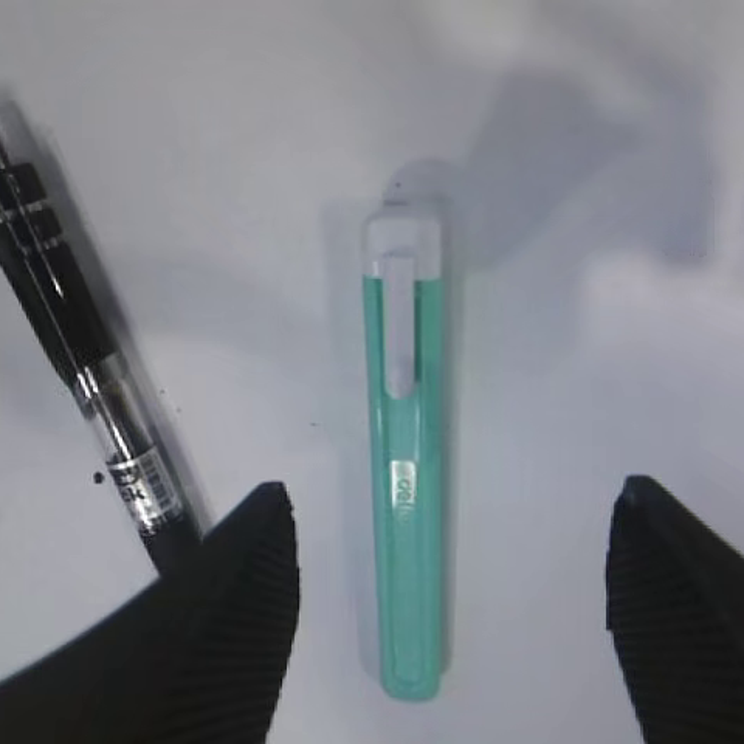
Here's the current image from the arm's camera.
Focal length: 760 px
[request] how far left or right do the fingers have to go to be in line with the black pen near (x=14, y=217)
[reply] 84 mm left
[request] Range to the black pen?
[reply] Around 151 mm
